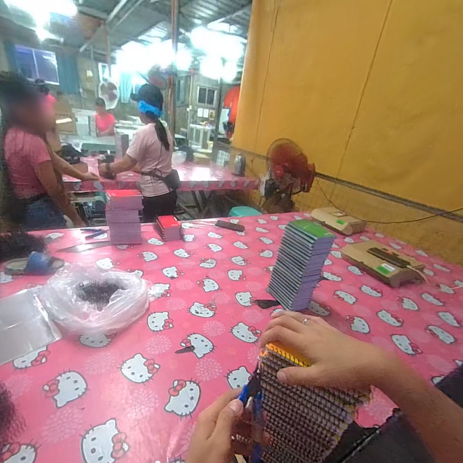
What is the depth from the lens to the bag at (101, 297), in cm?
74.4
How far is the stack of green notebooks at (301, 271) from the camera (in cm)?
84.0
